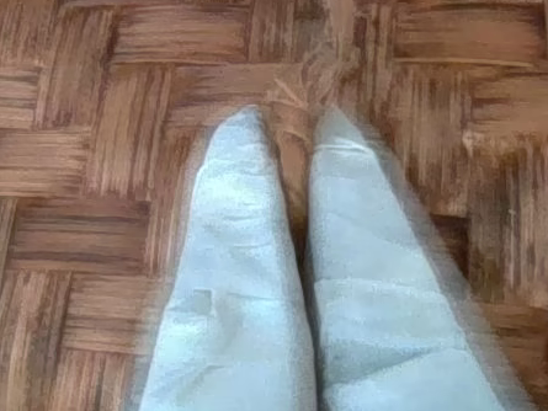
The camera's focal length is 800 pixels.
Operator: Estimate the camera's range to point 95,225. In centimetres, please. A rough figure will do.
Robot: 15 cm
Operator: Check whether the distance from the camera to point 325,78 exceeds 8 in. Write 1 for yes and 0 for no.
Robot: 0
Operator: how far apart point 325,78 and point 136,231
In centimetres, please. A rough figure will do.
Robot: 5 cm
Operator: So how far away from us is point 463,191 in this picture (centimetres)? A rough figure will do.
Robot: 14 cm
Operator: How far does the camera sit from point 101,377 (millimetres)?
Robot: 140 mm
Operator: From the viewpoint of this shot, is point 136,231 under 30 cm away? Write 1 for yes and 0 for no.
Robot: 1
